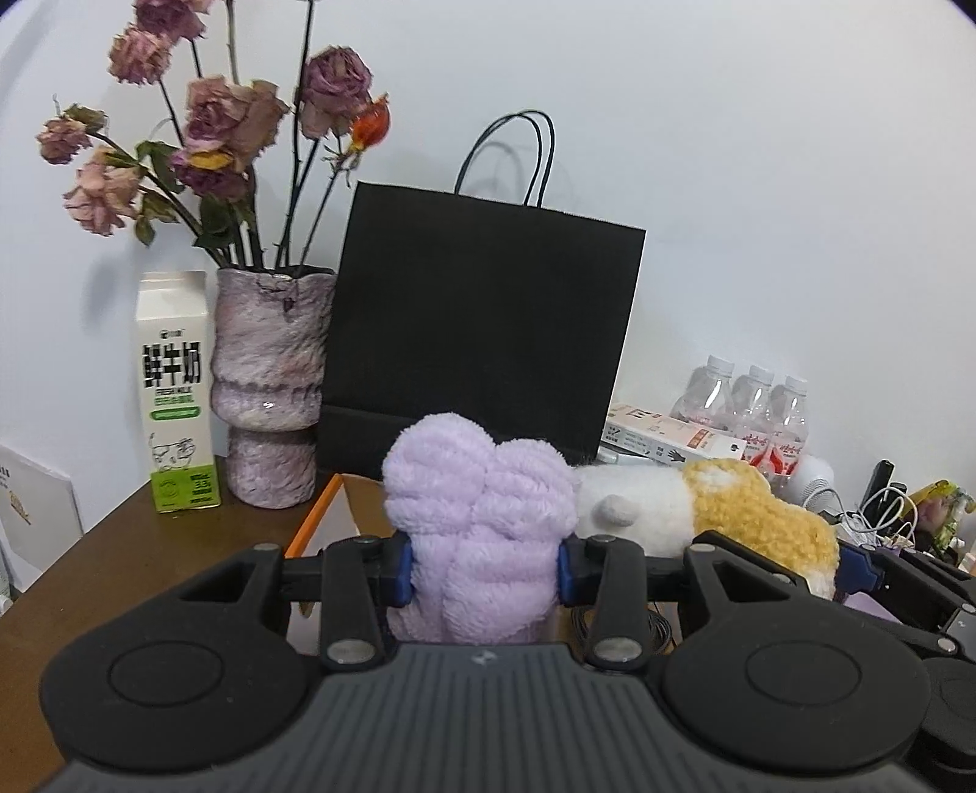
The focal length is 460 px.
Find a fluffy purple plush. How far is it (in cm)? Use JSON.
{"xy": [482, 525], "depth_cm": 11.3}
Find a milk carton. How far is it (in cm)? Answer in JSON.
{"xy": [177, 390], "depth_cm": 35.1}
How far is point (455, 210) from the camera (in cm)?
35.5
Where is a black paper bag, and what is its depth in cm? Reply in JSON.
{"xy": [482, 329], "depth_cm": 37.7}
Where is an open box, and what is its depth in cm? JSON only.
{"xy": [318, 519], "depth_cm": 32.7}
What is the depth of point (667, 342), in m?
0.490
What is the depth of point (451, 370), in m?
0.388
